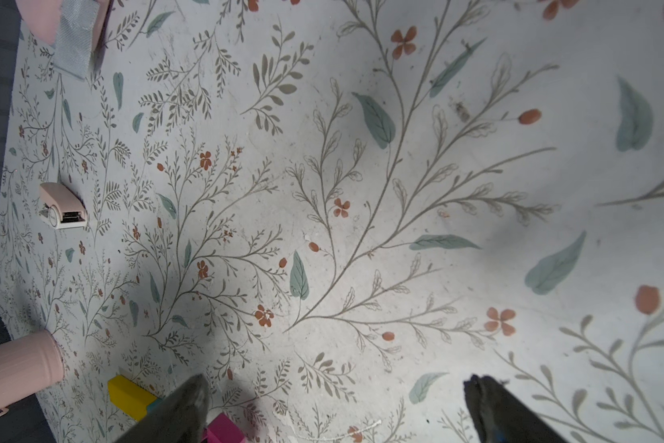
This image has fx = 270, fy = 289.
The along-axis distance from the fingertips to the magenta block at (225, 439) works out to 5.8 cm.
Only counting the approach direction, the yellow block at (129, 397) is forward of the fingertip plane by 14.6 cm.
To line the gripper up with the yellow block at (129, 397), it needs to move 26.4 cm left.
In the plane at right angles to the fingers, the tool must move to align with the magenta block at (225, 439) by 9.4 cm left and 13.5 cm down.
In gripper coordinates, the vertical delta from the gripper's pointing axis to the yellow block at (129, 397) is 22.0 cm down.
